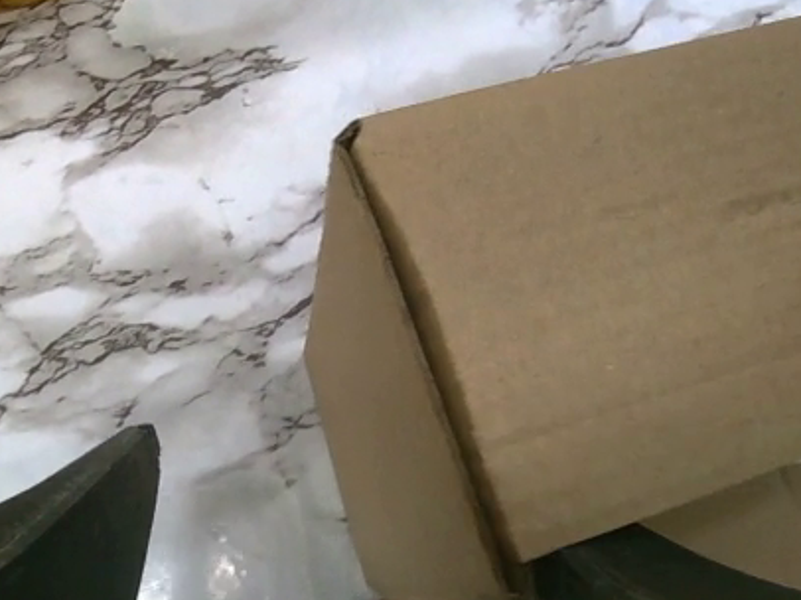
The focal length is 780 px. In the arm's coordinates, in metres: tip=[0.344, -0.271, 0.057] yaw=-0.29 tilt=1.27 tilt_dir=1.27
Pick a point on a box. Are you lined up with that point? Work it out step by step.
Box: pixel (620, 287)
Where the gripper would land if lowered vertically: (308, 491)
Offset right in the image ≈ 0.035 m
Offset up in the image ≈ 0.001 m
Image right, in the arm's axes = (cos(yaw), sin(yaw)) = (cos(-0.29), sin(-0.29)) = (0.958, -0.286)
Image up, in the arm's axes = (-sin(yaw), cos(yaw)) = (0.286, 0.958)
Move = offset right * image right + offset up * image up = 0.035 * (0.958, -0.286) + 0.001 * (0.286, 0.958) = (0.034, -0.009) m
Goal = tip + move = (0.344, -0.271) + (0.034, -0.009) = (0.378, -0.280) m
Length of the move = sqrt(0.034^2 + (-0.009)^2) = 0.035 m
Lined up (within 0.02 m)? 0.035 >= 0.02, so no
